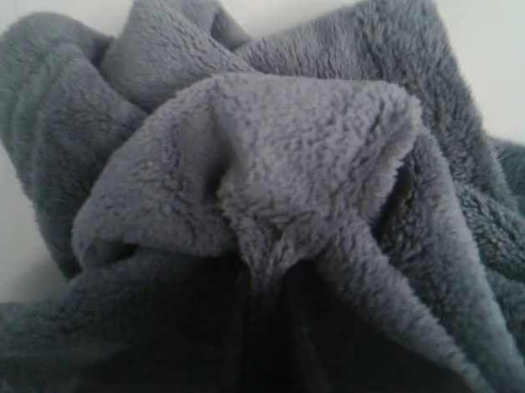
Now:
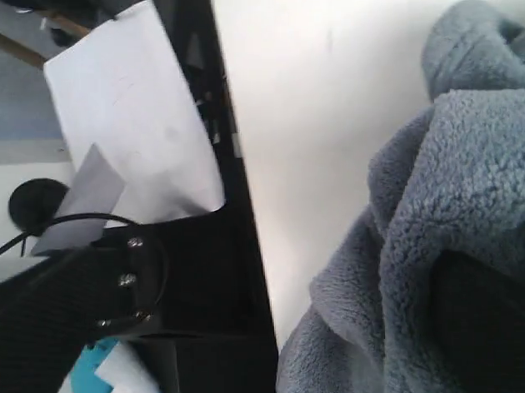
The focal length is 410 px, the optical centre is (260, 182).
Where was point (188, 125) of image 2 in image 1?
out of view
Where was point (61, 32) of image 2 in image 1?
out of view
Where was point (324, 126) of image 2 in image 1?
out of view
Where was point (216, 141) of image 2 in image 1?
out of view
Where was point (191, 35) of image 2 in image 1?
out of view
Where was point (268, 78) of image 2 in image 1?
out of view
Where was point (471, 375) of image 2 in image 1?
on the gripper
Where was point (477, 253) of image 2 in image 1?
moved
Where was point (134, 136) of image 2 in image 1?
out of view
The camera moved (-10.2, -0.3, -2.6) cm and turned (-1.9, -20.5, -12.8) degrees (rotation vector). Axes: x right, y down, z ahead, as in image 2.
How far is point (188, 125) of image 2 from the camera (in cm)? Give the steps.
In image 1: out of view, so can't triangulate
Depth ≈ 37.1 cm
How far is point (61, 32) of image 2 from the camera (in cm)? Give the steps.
In image 1: out of view, so can't triangulate
Depth ≈ 167.8 cm
